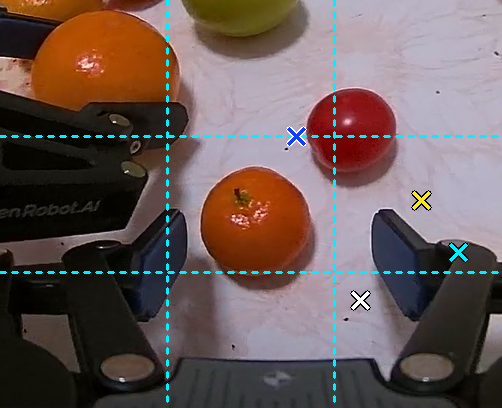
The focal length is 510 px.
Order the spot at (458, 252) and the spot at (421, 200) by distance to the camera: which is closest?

Going with the spot at (458, 252).

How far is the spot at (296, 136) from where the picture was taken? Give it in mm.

Its depth is about 207 millimetres.

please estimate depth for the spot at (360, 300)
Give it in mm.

175 millimetres.

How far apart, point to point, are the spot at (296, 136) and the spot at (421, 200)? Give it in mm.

I get 57 millimetres.

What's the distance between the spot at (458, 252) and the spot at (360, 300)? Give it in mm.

Around 81 millimetres.

